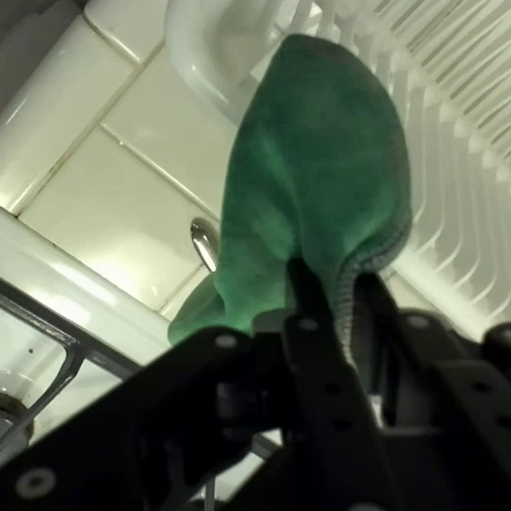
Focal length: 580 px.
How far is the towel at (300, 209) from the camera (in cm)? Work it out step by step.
Physical size: about 5.0 cm
Opposite edges: (225, 183), (404, 246)
Size in pixels = sqrt((404 - 225)^2 + (246 - 183)^2) = 190 px
Depth = focal length * physical size / size in pixels = 580 * 5.0 / 190 = 15.3 cm
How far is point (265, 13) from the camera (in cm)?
24.0
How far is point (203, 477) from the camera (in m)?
0.115
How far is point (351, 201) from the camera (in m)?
0.145
